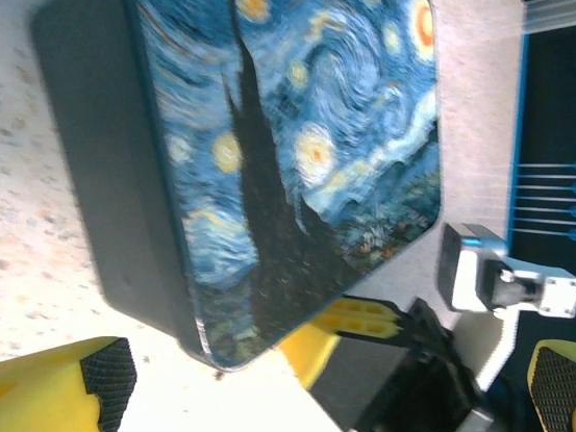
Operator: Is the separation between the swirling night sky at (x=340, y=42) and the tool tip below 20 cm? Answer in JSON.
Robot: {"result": true}
